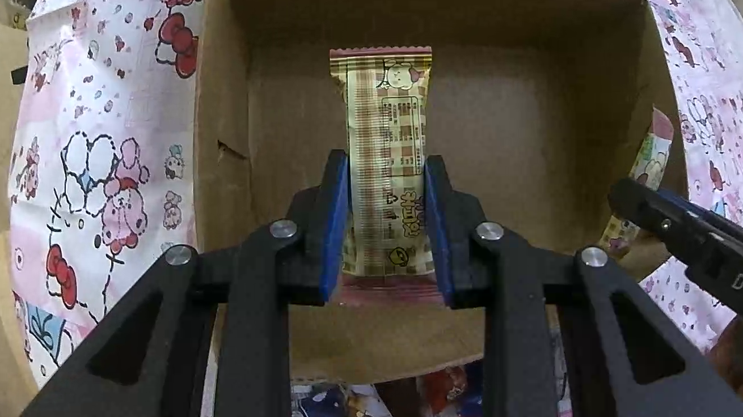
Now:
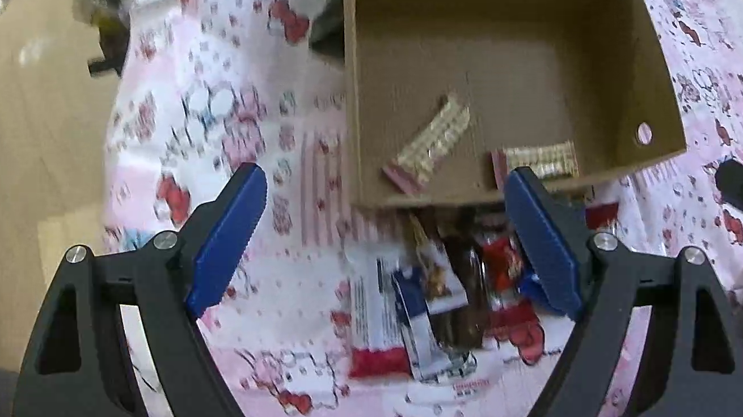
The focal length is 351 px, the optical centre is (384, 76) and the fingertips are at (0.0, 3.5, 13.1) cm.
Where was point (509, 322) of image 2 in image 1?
out of view
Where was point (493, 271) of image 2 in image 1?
[430, 392]
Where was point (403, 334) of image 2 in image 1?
out of view
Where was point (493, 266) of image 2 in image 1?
[431, 388]
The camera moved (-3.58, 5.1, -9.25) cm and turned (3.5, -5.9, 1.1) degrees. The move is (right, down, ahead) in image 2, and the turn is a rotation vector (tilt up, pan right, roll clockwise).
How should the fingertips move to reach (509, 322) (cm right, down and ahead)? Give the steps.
Same point in image 1: out of view, so can't triangulate
Depth by eye ≈ 20.3 cm
Right of the camera ≈ 9.4 cm
Down from the camera ≈ 18.6 cm
Offset = (right, down, depth) - fingertips = (9.4, 18.6, 20.3) - (0.0, 3.5, 13.1) = (9.4, 15.1, 7.2) cm
Between the fingers? no
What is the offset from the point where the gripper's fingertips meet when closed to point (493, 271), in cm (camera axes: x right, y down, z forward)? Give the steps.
Same point in image 1: (430, 392)
Lens distortion: too large to triangulate
Depth by eye ≈ 21.6 cm
Right of the camera ≈ 7.8 cm
Down from the camera ≈ 14.1 cm
Offset = (right, down, depth) - fingertips = (7.8, 14.1, 21.6) - (0.0, 3.5, 13.1) = (7.8, 10.6, 8.5) cm
Between the fingers? no
